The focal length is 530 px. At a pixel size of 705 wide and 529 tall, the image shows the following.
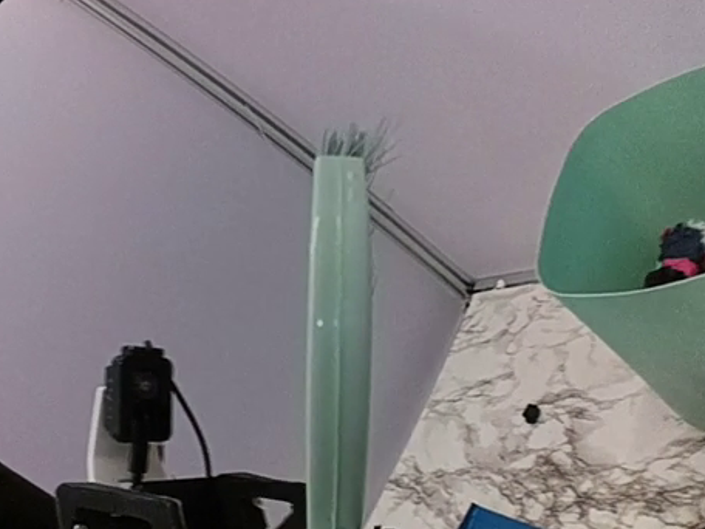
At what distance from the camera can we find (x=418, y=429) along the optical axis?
2.654 feet

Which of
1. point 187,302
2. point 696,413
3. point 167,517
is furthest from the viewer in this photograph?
point 187,302

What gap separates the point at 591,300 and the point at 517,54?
0.319m

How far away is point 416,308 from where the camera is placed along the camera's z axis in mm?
943

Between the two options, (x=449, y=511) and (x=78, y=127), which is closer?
(x=449, y=511)

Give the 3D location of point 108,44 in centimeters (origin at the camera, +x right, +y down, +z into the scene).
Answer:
(-38.2, -35.9, 74.4)

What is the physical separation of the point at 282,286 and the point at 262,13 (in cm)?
40.6

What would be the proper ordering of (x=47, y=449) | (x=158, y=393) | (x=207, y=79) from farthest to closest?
(x=207, y=79) > (x=47, y=449) > (x=158, y=393)

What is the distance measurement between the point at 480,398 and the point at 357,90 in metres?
0.463

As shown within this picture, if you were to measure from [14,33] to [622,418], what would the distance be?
991 millimetres

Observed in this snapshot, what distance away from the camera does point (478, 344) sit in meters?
0.825

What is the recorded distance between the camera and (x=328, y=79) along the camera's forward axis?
0.706m

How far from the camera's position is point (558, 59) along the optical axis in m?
0.504

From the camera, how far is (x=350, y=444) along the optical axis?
7.7 cm

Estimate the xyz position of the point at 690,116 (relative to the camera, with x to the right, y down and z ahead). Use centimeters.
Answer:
(29.3, -13.0, 38.8)

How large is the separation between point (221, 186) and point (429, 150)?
0.317 metres

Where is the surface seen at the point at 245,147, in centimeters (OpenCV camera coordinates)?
(-17.0, -18.8, 83.1)

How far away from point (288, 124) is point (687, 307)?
68.7cm

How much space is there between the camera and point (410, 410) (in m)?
0.859

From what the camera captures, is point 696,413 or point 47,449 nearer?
point 696,413

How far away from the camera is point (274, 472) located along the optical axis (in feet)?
2.474

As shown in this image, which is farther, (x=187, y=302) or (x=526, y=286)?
(x=526, y=286)

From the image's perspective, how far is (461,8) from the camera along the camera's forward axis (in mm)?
510
